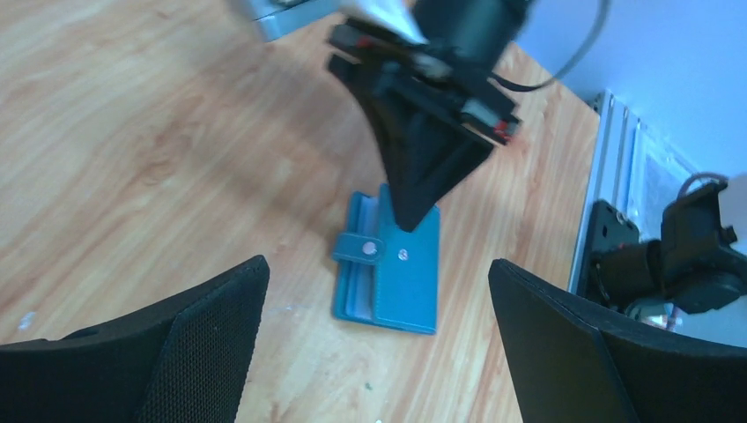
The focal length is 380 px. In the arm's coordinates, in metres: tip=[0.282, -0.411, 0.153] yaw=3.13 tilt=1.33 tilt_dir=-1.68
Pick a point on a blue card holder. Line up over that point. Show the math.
Blue card holder: at (385, 256)
Where the gripper would land: (300, 319)
Gap right in the picture ≈ 0.048 m
Gap up in the picture ≈ 0.044 m
Picture right, in the arm's axes = (cos(yaw), sin(yaw)) = (cos(3.13), sin(3.13)) = (-1.000, 0.012)
Picture up, in the arm's axes = (-sin(yaw), cos(yaw)) = (-0.012, -1.000)
Move = gap right × picture right + gap up × picture up = 0.048 × (-1.000, 0.012) + 0.044 × (-0.012, -1.000) = (-0.049, -0.043) m
Target = tip + move = (0.282, -0.411) + (-0.049, -0.043) = (0.233, -0.454) m
Length of the move = √((-0.049)² + (-0.043)²) = 0.065 m
Lined up to begin with (within 0.02 m)? 0.065 ≥ 0.02, so no
